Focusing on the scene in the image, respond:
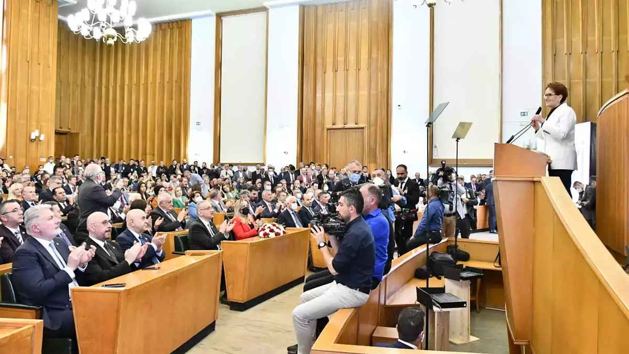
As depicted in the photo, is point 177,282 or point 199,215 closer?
point 177,282

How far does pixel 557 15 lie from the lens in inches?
479

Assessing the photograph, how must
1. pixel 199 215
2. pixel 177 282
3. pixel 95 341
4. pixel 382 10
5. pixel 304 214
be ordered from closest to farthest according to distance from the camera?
pixel 95 341, pixel 177 282, pixel 199 215, pixel 304 214, pixel 382 10

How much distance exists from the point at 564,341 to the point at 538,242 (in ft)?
2.24

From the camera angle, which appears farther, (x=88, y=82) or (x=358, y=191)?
(x=88, y=82)

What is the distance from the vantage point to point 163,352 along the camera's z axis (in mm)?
3256

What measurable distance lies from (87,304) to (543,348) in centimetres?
249

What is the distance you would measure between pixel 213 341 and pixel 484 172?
10.4 m

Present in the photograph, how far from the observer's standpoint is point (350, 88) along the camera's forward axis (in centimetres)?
1443

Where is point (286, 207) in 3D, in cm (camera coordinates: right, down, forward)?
(-39, 44, 674)

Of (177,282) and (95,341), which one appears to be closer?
(95,341)

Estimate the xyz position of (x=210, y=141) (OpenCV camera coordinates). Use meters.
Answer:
(-3.57, -1.20, 16.09)

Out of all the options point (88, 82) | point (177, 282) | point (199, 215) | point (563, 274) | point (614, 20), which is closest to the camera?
point (563, 274)

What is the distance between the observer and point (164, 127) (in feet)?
55.1

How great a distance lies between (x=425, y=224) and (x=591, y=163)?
725 cm

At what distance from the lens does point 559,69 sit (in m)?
12.1

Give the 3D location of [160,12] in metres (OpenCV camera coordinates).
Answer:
(-5.31, -5.67, 16.22)

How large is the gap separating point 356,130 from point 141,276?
11.7 m

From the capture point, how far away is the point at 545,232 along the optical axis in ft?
7.57

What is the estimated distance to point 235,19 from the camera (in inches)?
618

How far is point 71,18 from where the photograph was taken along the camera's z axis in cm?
1026

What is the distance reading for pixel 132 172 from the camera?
45.8ft

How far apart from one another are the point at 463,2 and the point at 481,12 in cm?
58
